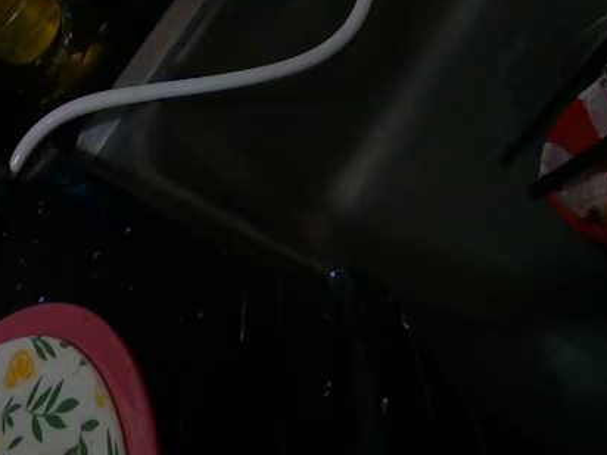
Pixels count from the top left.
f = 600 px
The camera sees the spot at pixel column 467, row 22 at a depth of 47 cm.
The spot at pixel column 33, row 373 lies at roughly 20 cm from the camera.
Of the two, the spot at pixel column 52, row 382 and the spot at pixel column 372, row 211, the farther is the spot at pixel column 372, row 211.
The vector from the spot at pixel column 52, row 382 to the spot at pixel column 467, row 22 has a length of 41 cm.
